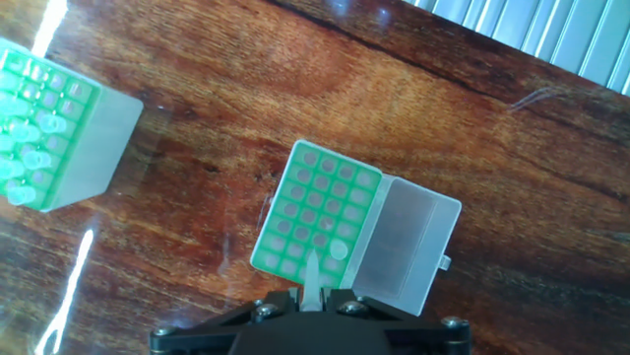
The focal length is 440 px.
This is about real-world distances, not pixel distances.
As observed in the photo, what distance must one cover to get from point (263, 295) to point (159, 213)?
158 millimetres

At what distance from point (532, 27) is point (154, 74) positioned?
0.46m

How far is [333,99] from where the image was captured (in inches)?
20.95

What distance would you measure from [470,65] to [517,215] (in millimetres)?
192

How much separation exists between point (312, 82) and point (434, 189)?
0.20 metres

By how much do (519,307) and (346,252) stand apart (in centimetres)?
28.9

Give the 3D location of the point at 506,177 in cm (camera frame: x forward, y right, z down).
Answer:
(54.8, 23.1, 0.4)

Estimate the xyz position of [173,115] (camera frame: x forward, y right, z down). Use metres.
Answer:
(0.524, -0.170, -0.068)

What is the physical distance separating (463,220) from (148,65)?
0.42m

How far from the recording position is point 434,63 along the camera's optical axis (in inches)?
21.12

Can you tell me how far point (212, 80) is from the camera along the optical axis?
52.4 centimetres

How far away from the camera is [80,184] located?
0.44m

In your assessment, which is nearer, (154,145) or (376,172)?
(376,172)

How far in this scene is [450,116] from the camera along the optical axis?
0.54 m

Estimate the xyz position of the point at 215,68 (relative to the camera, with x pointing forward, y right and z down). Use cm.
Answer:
(52.3, -12.1, -12.3)

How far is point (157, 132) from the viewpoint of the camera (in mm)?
524

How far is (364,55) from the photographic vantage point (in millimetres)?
532

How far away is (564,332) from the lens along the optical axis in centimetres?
56.0

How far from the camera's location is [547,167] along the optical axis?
0.55 meters

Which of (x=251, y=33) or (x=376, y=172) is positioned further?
(x=251, y=33)
